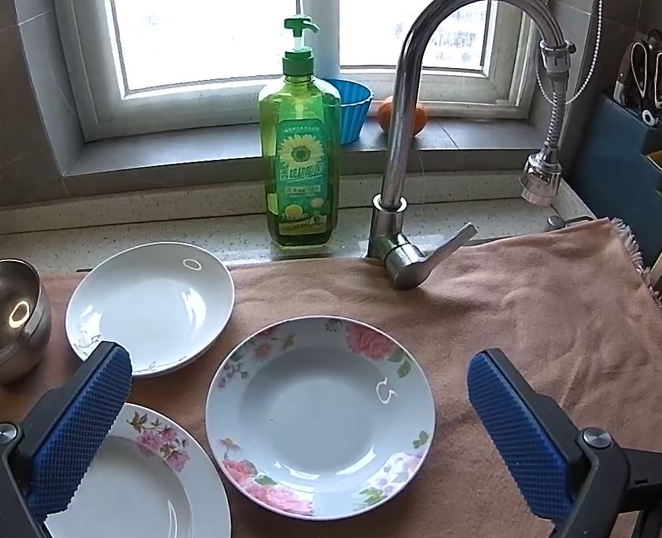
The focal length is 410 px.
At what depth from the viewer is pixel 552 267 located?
18.28 inches

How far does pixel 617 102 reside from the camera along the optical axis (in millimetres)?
474

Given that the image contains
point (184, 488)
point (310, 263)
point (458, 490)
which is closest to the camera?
point (184, 488)

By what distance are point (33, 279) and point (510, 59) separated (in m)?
0.807

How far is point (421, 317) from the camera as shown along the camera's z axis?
16.18 inches

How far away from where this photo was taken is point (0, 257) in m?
0.488

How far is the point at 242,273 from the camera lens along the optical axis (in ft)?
1.477

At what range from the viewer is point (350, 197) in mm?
588

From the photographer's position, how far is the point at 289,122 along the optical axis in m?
0.407

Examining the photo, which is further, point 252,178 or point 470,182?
point 470,182

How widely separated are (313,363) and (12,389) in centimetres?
31.3

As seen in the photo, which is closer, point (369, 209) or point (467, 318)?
point (467, 318)

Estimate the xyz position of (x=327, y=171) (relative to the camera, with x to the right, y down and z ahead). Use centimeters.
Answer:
(-0.4, -11.1, 45.9)

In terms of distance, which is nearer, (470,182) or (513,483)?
(513,483)

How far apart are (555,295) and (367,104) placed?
0.353m

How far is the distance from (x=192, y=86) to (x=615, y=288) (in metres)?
0.681

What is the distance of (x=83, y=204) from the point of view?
1.708 ft

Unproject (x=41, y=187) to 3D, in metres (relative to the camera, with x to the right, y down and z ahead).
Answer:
(-0.439, -0.117, 0.500)

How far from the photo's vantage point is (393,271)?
0.424 metres

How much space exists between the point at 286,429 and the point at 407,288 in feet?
0.651

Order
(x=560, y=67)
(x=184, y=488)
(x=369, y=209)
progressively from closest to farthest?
(x=184, y=488), (x=560, y=67), (x=369, y=209)

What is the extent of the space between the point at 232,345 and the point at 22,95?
0.440 m

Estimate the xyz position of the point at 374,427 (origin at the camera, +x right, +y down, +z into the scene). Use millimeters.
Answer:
(38, 132, 322)
